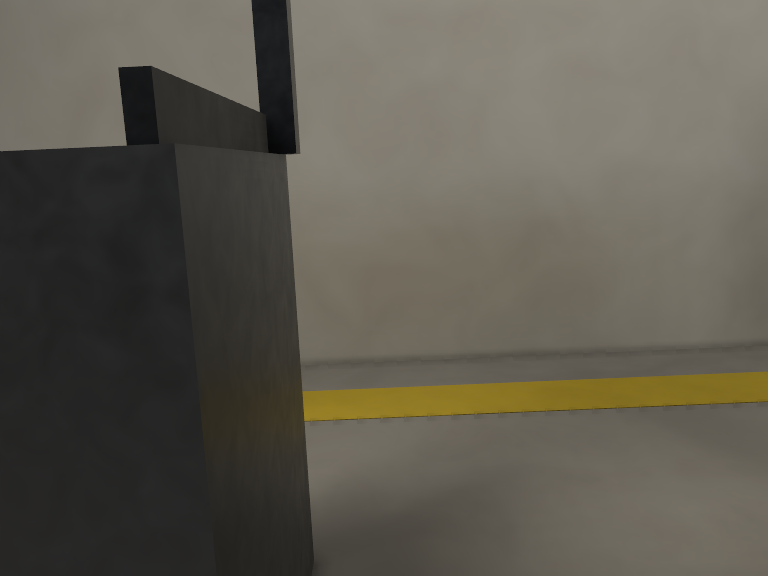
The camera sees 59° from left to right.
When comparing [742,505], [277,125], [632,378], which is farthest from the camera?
[632,378]

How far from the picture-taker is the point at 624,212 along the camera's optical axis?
2756 mm

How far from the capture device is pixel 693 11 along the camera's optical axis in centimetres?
261.7

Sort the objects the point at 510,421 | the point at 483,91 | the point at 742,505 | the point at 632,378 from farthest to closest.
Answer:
the point at 483,91 > the point at 632,378 > the point at 510,421 > the point at 742,505

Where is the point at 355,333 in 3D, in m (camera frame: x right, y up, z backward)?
(-0.120, -0.192, -2.846)

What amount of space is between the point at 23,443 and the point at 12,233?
0.668 ft

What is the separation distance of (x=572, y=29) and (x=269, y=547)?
92.16 inches

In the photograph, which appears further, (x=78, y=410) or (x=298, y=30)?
(x=298, y=30)

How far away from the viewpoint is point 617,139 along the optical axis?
106.43 inches

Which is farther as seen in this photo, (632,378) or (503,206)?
(503,206)

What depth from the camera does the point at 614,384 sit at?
2.447 m

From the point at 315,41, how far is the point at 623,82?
4.007 feet

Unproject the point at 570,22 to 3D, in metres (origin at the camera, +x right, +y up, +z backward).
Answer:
(0.724, 1.031, -2.624)

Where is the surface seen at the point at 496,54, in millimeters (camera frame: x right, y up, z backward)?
(440, 914, -2645)

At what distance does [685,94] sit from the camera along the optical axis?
2672mm

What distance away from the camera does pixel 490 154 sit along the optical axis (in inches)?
106.84

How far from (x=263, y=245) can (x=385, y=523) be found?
85.3 cm

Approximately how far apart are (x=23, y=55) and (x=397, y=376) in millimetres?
1932

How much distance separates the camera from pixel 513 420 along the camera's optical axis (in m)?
2.163

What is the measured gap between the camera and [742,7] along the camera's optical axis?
8.577ft

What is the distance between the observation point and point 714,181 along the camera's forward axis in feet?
8.968

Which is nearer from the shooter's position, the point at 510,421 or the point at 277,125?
the point at 277,125

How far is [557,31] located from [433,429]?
161.6 centimetres
